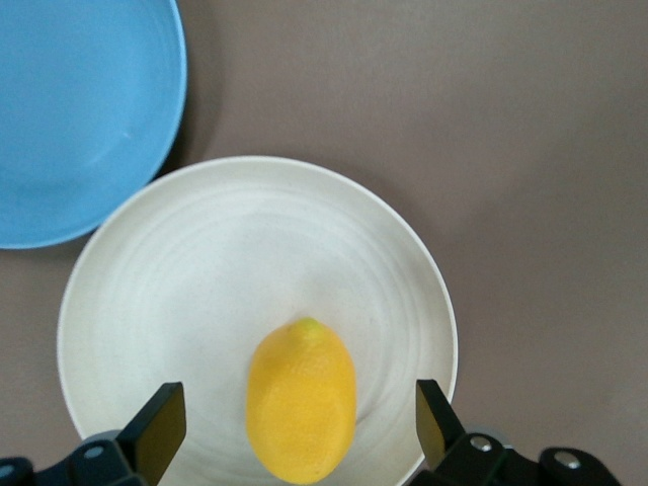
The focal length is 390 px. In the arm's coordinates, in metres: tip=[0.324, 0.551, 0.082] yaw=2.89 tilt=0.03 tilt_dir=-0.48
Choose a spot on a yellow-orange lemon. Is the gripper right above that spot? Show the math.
Yellow-orange lemon: pixel (301, 401)
Going straight down, the gripper lands at: (306, 354)
Gap right in the image ≈ -0.002 m
Gap up in the image ≈ -0.020 m
Image right, in the arm's axes = (cos(yaw), sin(yaw)) = (cos(2.89), sin(2.89)) = (-0.969, 0.249)
Image up, in the arm's axes = (-sin(yaw), cos(yaw)) = (-0.249, -0.969)
Move = gap right · image right + gap up · image up = -0.002 · (-0.969, 0.249) + (-0.020) · (-0.249, -0.969) = (0.007, 0.019) m
New position = tip + move = (0.324, 0.551) + (0.007, 0.019) = (0.331, 0.570) m
Distance to move = √(0.007² + 0.019²) = 0.02025 m
Lined up (within 0.02 m)? 0.02025 ≥ 0.02, so no
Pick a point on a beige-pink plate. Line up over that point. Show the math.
Beige-pink plate: pixel (203, 274)
Going straight down, the gripper lands at: (306, 354)
Gap right in the image ≈ -0.064 m
Gap up in the image ≈ 0.035 m
Image right, in the arm's axes = (cos(yaw), sin(yaw)) = (cos(2.89), sin(2.89)) = (-0.969, 0.249)
Image up, in the arm's axes = (-sin(yaw), cos(yaw)) = (-0.249, -0.969)
Move = gap right · image right + gap up · image up = -0.064 · (-0.969, 0.249) + 0.035 · (-0.249, -0.969) = (0.053, -0.050) m
New position = tip + move = (0.324, 0.551) + (0.053, -0.050) = (0.377, 0.501) m
Distance to move = √(0.053² + (-0.050)²) = 0.073 m
Lined up before the move (within 0.02 m)? 0.073 ≥ 0.02, so no
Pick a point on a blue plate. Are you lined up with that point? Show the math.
Blue plate: pixel (80, 110)
Going straight down, the gripper lands at: (306, 354)
Gap right in the image ≈ -0.132 m
Gap up in the image ≈ 0.132 m
Image right, in the arm's axes = (cos(yaw), sin(yaw)) = (cos(2.89), sin(2.89)) = (-0.969, 0.249)
Image up, in the arm's axes = (-sin(yaw), cos(yaw)) = (-0.249, -0.969)
Move = gap right · image right + gap up · image up = -0.132 · (-0.969, 0.249) + 0.132 · (-0.249, -0.969) = (0.095, -0.161) m
New position = tip + move = (0.324, 0.551) + (0.095, -0.161) = (0.419, 0.390) m
Distance to move = √(0.095² + (-0.161)²) = 0.187 m
Lined up (within 0.02 m)? 0.187 ≥ 0.02, so no
